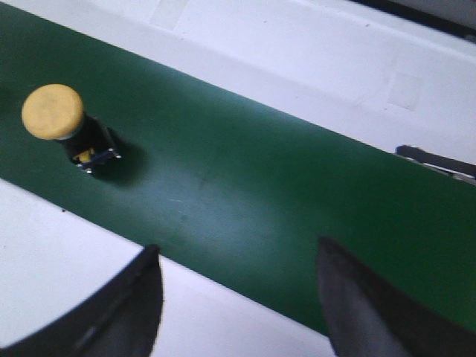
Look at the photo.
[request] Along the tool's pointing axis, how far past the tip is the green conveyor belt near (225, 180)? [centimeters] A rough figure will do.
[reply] 17
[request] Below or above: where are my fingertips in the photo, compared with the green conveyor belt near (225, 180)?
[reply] below
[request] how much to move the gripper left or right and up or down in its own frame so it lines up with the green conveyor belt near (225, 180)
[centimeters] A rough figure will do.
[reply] 1 left; 4 down
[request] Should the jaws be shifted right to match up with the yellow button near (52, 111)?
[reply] no
